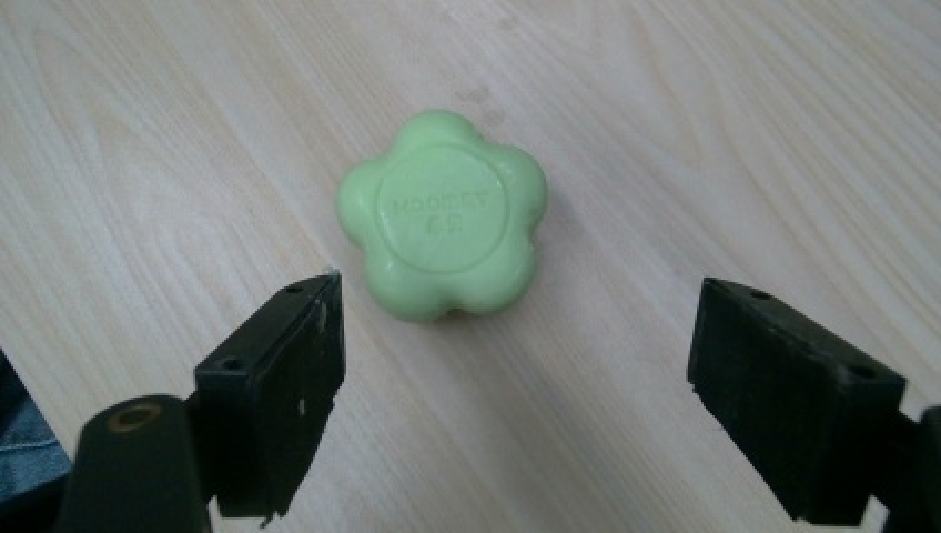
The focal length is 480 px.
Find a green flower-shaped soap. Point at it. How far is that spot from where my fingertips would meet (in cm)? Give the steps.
Where the fingertips would meet: at (507, 294), depth ≈ 11.2 cm
Green flower-shaped soap: at (442, 200), depth ≈ 13.9 cm
Forward = object depth − fingertip depth = 13.9 − 11.2 = 2.7 cm
Right of the fingertips ≈ -1.7 cm
Down from the fingertips ≈ -2.5 cm
Distance = √(forward² + right² + down²) = √(2.7² + (-1.7)² + (-2.5)²) = 4.1 cm
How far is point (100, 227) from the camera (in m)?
0.170
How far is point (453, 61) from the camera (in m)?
0.182
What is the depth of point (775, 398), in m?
0.074
